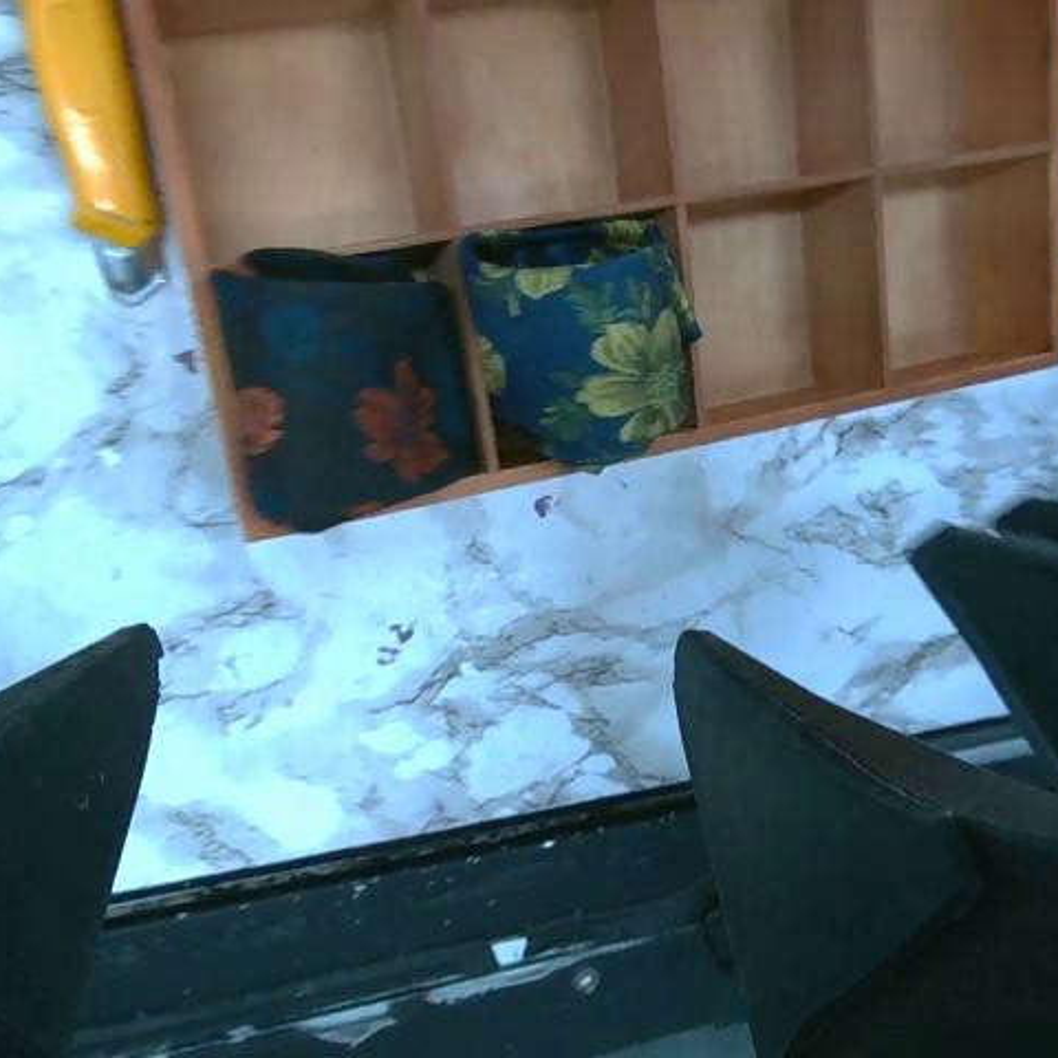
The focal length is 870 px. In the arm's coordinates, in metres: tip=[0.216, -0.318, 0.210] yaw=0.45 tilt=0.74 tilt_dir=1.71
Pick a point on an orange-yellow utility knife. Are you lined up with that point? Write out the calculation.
Orange-yellow utility knife: at (73, 34)
Where the gripper would land if lowered vertically: (326, 533)
Offset right in the image ≈ -0.068 m
Offset up in the image ≈ 0.155 m
Image right, in the arm's axes = (cos(yaw), sin(yaw)) = (cos(0.45), sin(0.45)) = (0.900, 0.435)
Image up, in the arm's axes = (-sin(yaw), cos(yaw)) = (-0.435, 0.900)
Move = offset right · image right + offset up · image up = -0.068 · (0.900, 0.435) + 0.155 · (-0.435, 0.900) = (-0.129, 0.110) m
Goal = tip + move = (0.216, -0.318) + (-0.129, 0.110) = (0.087, -0.208) m
Length of the move = √((-0.129)² + 0.110²) = 0.170 m
Lined up (within 0.02 m)? 0.170 ≥ 0.02, so no
